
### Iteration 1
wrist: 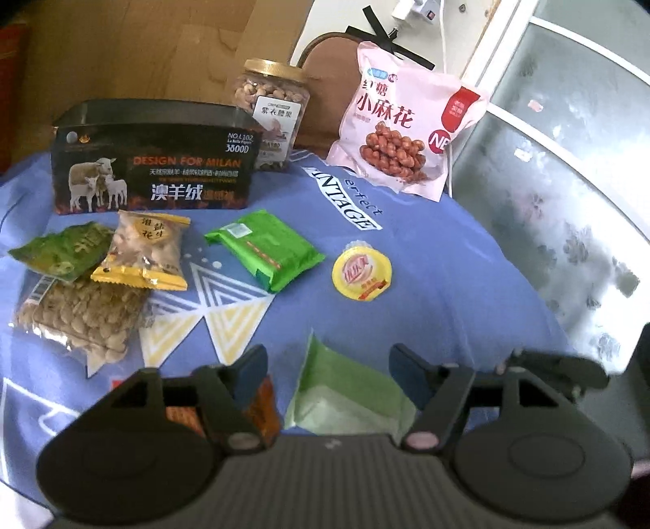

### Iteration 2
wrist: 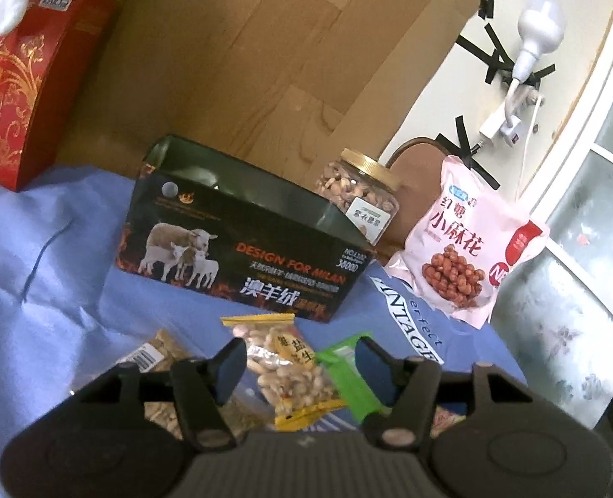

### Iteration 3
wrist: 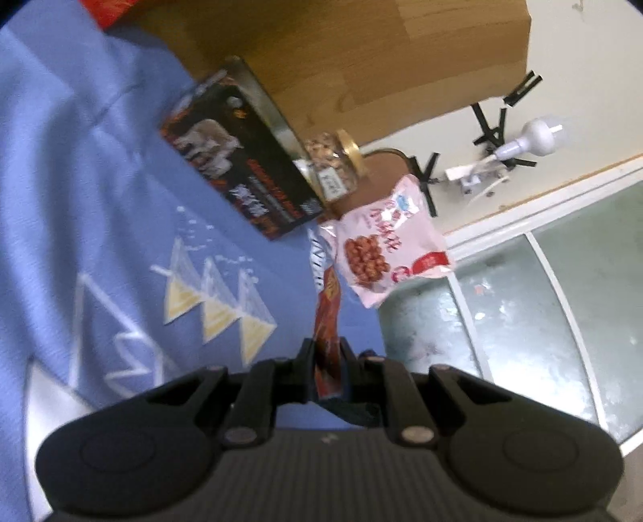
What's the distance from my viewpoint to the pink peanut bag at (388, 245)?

60 cm

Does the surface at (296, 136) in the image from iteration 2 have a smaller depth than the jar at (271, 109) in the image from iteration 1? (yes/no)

No

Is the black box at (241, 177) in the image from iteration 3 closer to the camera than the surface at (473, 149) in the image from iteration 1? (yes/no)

Yes

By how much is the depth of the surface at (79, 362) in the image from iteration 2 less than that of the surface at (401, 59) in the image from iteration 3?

24 cm

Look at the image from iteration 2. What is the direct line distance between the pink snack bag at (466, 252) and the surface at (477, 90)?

28 cm

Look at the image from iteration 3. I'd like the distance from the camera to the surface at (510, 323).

67 cm

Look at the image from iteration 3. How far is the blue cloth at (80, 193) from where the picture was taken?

13 cm

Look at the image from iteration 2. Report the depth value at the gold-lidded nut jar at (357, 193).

37 cm

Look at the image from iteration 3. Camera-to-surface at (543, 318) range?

63 cm

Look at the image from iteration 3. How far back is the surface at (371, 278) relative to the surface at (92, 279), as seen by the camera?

51 cm

